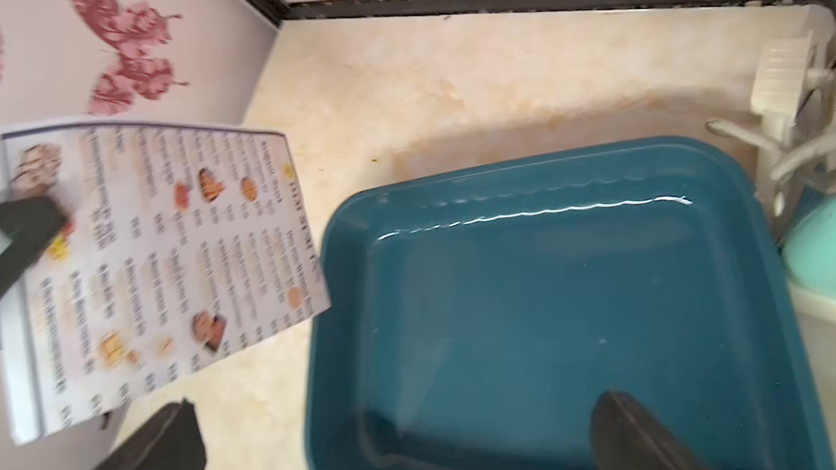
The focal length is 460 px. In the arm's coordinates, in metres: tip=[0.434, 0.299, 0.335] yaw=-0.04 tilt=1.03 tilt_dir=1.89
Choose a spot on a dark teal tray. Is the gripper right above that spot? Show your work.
Dark teal tray: pixel (528, 284)
Going straight down, the gripper lands at: (611, 420)
Offset right in the picture ≈ -0.050 m
Offset up in the picture ≈ 0.100 m
Picture right, in the arm's axes = (cos(yaw), sin(yaw)) = (cos(-0.04), sin(-0.04)) = (0.999, -0.040)
Picture up, in the arm's axes = (-sin(yaw), cos(yaw)) = (0.040, 0.999)
Move = offset right × picture right + offset up × picture up = -0.050 × (0.999, -0.040) + 0.100 × (0.040, 0.999) = (-0.046, 0.102) m
New position = tip + move = (0.434, 0.299) + (-0.046, 0.102) = (0.388, 0.401) m
Distance to move = √((-0.046)² + 0.102²) = 0.112 m
Lined up (within 0.02 m)? 0.112 ≥ 0.02, so no
